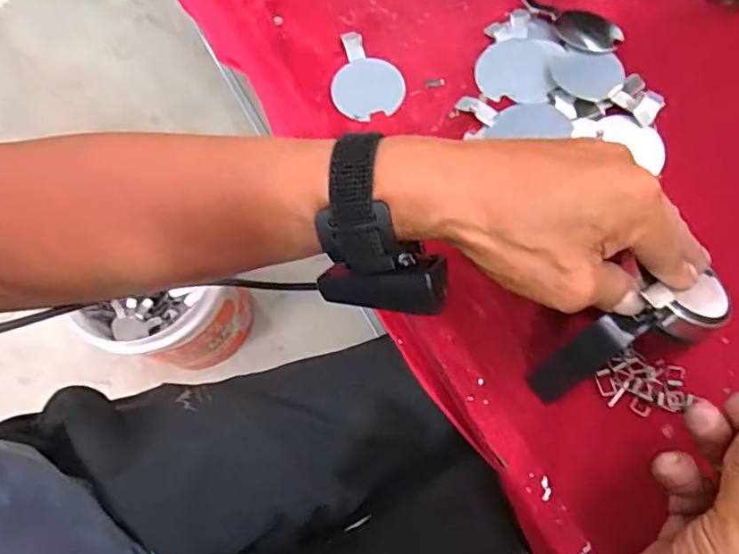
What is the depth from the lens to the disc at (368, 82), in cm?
41.3
